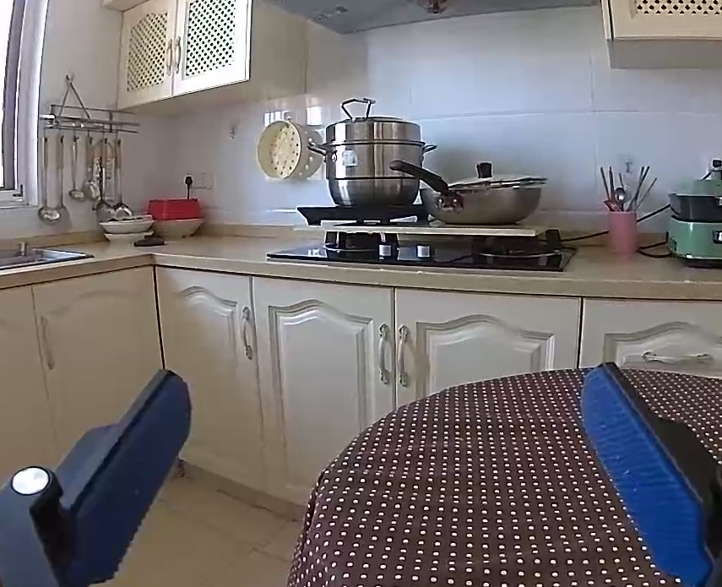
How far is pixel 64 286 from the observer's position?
1256mm

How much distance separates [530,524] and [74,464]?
0.372m

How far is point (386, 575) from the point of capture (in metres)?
0.324

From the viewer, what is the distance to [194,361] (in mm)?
1518

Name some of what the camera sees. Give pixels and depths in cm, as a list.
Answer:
- mint-green cooker (720, 230): 88.1 cm
- brown tablecloth (517, 551): 33.7 cm

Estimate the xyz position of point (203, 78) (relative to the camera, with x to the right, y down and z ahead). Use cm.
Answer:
(-56.1, -73.4, 165.6)

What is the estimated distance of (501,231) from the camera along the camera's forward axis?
1128 mm

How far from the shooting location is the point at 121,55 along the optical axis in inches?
73.61

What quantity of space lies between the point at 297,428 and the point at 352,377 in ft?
0.825

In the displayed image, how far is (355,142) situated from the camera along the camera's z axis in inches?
53.74

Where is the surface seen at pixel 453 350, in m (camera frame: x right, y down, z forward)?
(0.194, 0.122, 1.101)

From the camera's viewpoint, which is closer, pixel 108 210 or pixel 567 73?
pixel 567 73

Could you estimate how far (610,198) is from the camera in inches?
50.34

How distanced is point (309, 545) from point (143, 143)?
2077 mm

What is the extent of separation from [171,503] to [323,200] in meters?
1.166

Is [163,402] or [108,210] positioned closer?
[163,402]

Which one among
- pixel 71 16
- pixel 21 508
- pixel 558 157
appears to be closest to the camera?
pixel 21 508

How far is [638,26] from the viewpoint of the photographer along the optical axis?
0.973 meters
